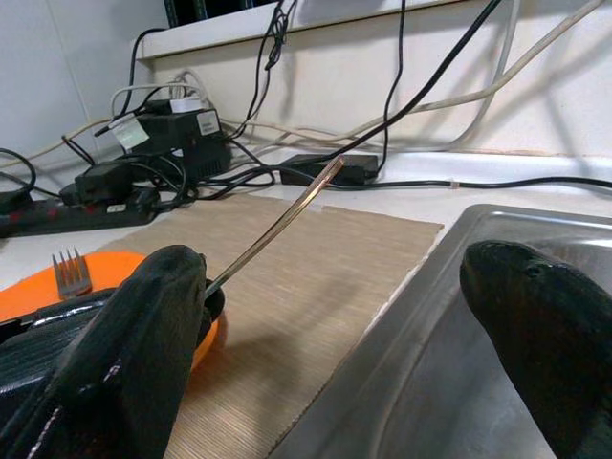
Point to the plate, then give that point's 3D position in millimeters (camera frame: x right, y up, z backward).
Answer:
(38, 292), at (-247, -58, -345)

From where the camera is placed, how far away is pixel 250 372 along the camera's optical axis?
232mm

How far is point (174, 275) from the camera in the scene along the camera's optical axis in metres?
0.080

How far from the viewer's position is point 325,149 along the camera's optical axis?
548 millimetres

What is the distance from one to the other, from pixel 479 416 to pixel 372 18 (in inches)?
17.28

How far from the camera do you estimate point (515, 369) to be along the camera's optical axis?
79 millimetres

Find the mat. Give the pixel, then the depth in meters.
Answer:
[316, 259], 0.347 meters

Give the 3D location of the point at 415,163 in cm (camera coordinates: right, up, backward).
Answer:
(14.2, 8.5, -48.9)

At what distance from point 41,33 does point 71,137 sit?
17.4cm

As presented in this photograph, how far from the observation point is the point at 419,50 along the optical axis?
1.395ft

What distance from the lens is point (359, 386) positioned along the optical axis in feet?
0.687

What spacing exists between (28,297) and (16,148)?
1.332 ft

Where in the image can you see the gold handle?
(278, 225)

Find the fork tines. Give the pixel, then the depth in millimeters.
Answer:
(70, 273), 358 millimeters

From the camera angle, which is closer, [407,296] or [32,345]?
[32,345]

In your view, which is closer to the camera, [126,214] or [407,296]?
[407,296]

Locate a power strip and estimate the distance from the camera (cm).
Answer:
(72, 213), 50.4 cm

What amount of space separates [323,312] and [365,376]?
6.8cm

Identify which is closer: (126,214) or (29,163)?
(126,214)

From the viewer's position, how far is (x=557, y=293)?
67mm

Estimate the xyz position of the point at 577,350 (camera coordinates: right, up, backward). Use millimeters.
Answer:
(45, -20, -62)

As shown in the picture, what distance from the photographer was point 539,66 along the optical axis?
0.376 meters
